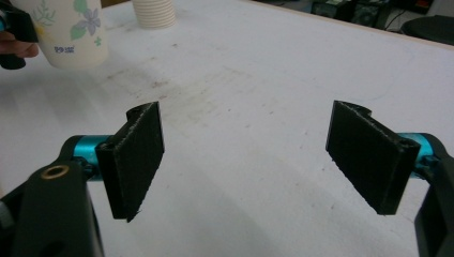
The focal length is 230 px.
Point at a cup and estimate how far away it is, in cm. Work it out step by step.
Position in the image: (155, 12)
Endpoints: (136, 14), (173, 14)
Apparent span = 173 − 136 = 37 px
True span ≈ 6.7 cm
Distance = focal length × true span ÷ apparent span = 230 × 6.7 ÷ 37 = 41.6 cm
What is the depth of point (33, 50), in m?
0.274
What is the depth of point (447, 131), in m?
0.214
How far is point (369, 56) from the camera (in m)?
0.322
